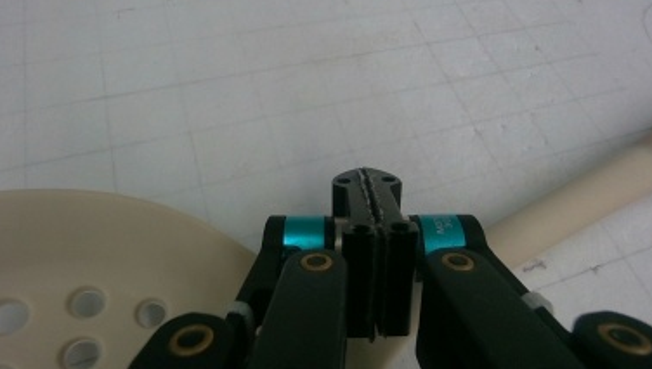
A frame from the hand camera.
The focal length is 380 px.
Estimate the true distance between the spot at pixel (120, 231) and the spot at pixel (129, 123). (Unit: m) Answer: 0.043 meters
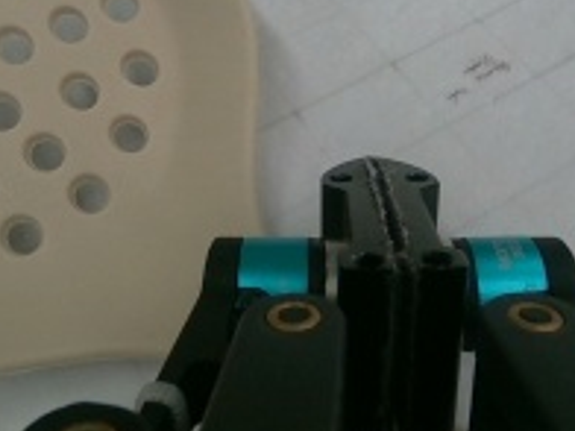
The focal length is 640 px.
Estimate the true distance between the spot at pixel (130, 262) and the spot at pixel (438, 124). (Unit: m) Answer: 0.064 meters
